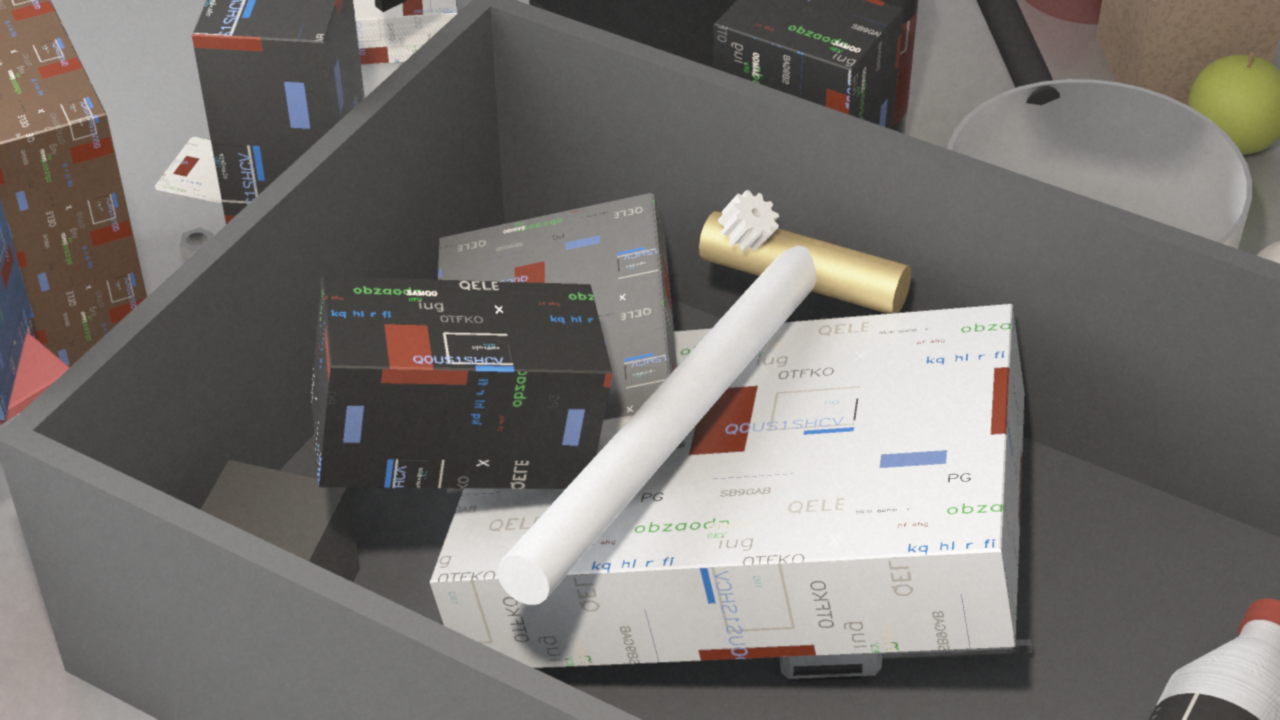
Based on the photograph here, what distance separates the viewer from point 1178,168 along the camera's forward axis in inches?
51.00

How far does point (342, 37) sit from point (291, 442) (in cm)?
22.1

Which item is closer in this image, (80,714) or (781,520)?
(781,520)

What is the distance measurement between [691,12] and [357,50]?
0.351 meters

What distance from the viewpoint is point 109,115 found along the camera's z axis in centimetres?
142.4

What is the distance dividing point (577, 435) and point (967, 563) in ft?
0.607

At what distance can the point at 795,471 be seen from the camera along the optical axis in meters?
1.040

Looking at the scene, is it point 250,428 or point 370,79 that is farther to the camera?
point 370,79

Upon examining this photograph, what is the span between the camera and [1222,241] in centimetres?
118.6

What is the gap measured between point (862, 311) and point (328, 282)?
34.0 cm

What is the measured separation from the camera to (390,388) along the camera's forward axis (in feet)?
3.177

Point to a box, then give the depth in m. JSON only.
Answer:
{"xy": [457, 383], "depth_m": 0.973}

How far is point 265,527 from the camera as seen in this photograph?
42.54 inches

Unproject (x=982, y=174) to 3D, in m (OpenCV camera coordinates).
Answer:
(0.173, -0.094, 1.111)

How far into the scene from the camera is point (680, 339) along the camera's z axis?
45.51 inches

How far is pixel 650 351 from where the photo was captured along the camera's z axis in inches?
42.94

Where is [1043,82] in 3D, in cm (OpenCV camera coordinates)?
(23.7, -16.3, 128.8)

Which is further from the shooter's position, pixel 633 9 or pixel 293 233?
pixel 633 9
